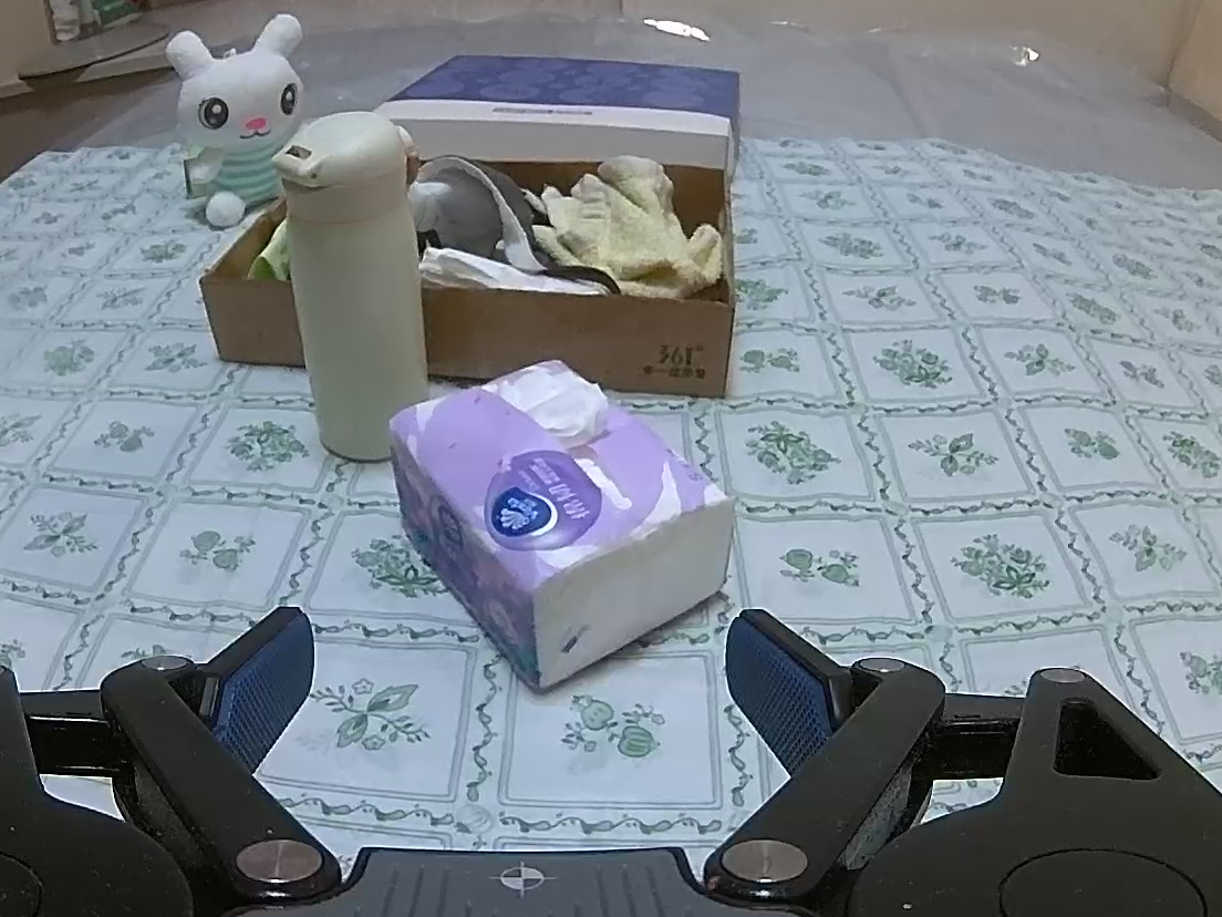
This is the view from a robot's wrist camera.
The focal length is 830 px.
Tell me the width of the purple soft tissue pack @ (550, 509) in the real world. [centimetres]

About 11.3 centimetres.

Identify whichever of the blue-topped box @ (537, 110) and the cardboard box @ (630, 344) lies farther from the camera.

The blue-topped box.

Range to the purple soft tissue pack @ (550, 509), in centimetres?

About 31.5 centimetres.

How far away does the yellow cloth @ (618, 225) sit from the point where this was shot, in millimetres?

About 551 millimetres.

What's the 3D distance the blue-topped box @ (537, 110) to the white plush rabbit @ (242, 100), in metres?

About 0.280 metres.

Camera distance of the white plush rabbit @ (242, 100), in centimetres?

About 66.6 centimetres.

